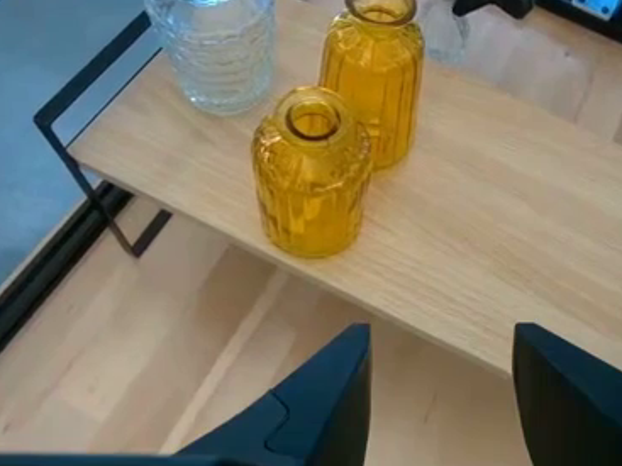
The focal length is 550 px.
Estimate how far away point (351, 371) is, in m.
0.081
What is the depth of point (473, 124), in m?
0.389
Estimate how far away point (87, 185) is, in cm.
37.4
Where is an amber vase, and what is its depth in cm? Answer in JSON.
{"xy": [372, 63], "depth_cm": 28.6}
